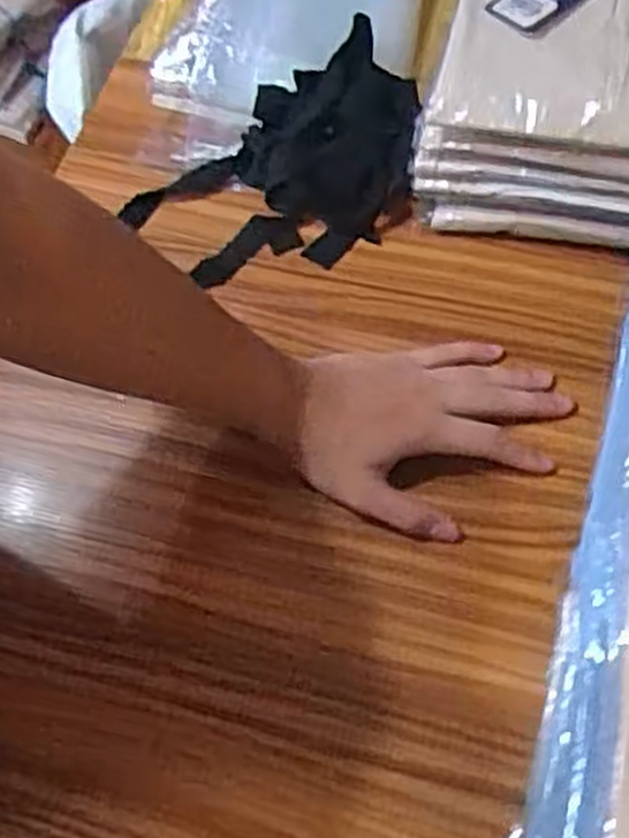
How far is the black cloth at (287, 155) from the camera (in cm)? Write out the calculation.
Opposite edges: (190, 277), (415, 80)
Actual span ≈ 22.3 cm
Span in pixels = √((415 - 190)² + (277 - 80)²) = 299 px
Focal length ≈ 920 px
Distance from the camera = focal length × actual span / span in pixels = 920 × 22.3 / 299 = 68.6 cm
